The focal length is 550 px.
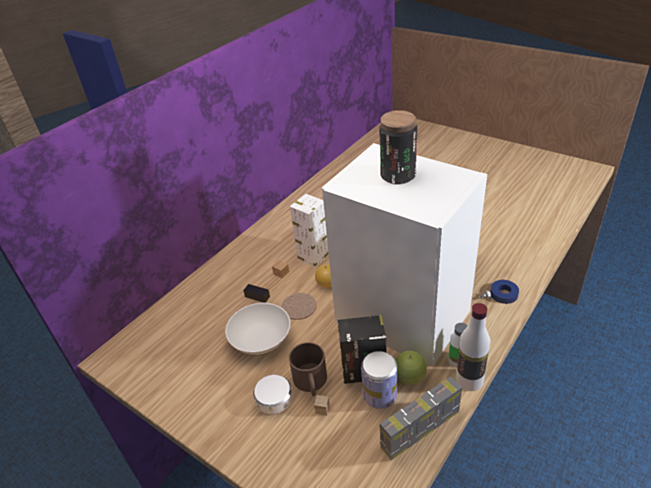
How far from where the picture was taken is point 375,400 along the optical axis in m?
1.18

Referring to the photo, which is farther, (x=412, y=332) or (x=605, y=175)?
(x=605, y=175)

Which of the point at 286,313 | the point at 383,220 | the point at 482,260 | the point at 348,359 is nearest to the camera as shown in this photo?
the point at 383,220

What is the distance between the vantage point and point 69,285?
1.26 metres

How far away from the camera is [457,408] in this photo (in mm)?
1161

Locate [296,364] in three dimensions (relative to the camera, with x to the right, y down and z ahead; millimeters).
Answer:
(-67, 280, 1281)

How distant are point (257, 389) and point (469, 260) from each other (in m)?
0.55

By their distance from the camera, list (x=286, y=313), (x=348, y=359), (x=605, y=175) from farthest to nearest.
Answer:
1. (x=605, y=175)
2. (x=286, y=313)
3. (x=348, y=359)

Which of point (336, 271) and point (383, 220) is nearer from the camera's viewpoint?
point (383, 220)

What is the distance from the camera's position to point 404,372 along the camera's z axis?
119.9cm

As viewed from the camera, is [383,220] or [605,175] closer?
[383,220]

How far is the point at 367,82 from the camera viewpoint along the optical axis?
201.7 cm

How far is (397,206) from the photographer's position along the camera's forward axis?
1.08 metres

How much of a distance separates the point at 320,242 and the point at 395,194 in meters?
0.47

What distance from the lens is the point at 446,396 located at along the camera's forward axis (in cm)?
110.5

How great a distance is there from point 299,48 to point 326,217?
705 millimetres

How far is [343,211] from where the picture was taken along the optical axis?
44.92 inches

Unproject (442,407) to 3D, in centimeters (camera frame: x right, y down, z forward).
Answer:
(23.5, 32.8, 111.2)

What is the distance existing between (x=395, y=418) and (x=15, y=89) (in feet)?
6.78

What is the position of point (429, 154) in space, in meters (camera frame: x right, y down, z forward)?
(0.372, -0.322, 1.983)

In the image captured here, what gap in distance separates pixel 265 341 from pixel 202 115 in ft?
1.96

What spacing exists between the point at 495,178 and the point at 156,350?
118.7 centimetres

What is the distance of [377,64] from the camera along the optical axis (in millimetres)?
2036
